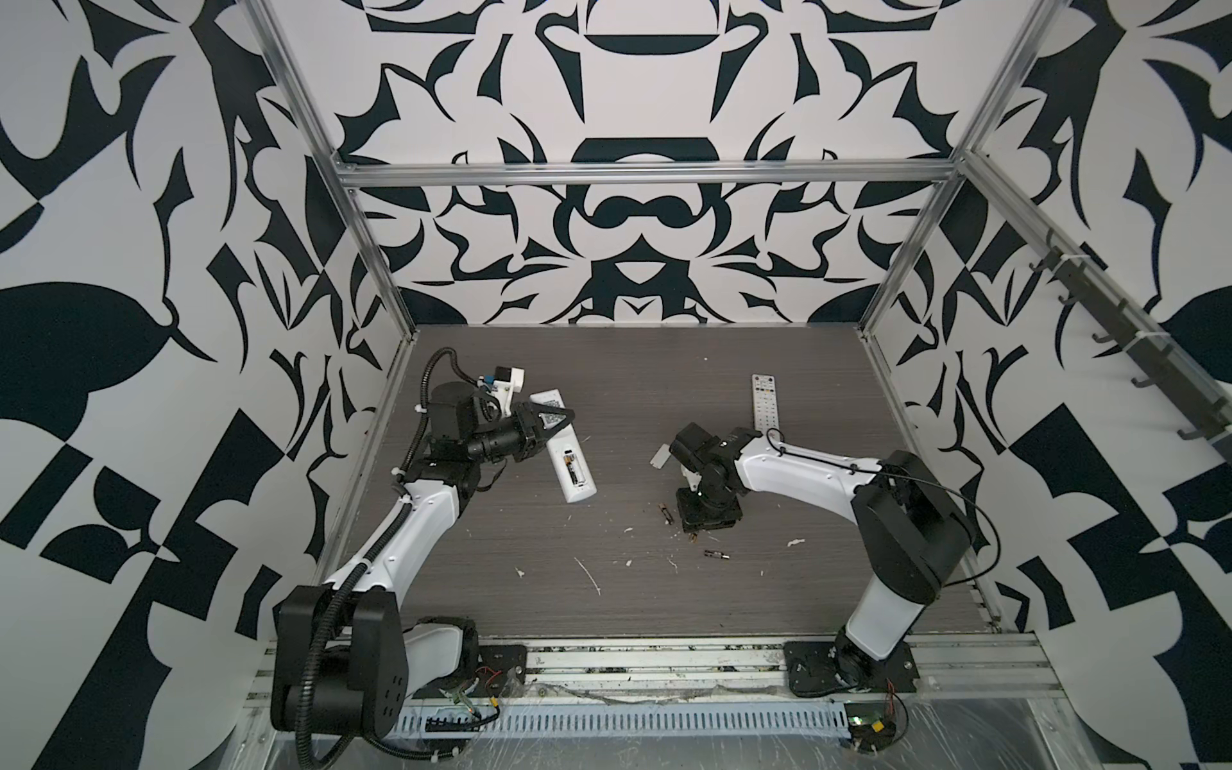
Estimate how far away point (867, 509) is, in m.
0.471
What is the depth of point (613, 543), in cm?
88.9
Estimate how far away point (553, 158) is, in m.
0.948
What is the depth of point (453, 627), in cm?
64.3
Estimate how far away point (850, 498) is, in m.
0.506
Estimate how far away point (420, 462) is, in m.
0.636
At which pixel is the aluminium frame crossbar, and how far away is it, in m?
(346, 173), 0.939 m
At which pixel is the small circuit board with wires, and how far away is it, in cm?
(872, 726), 71.0 cm
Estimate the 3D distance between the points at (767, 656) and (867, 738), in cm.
16.5
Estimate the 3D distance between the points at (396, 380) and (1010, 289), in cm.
127.3
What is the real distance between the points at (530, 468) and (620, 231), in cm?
57.7
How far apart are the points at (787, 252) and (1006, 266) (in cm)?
41.2
